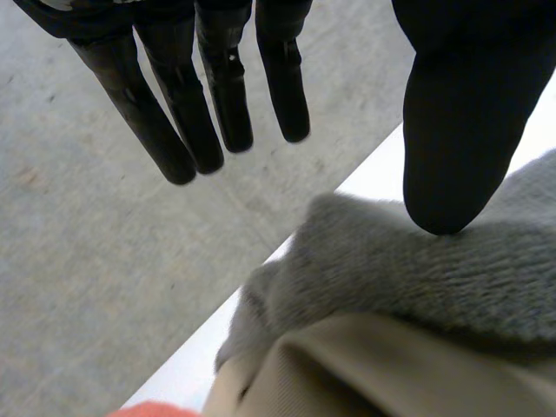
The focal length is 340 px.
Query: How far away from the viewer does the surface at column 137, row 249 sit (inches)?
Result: 25.2
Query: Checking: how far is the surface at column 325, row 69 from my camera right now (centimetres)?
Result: 81.0
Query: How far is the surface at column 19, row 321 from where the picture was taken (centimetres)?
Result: 56.8
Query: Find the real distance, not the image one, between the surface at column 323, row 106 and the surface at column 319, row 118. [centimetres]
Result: 3.2
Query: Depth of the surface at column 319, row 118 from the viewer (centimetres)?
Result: 80.6
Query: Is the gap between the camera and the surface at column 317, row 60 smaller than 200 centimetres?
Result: Yes.
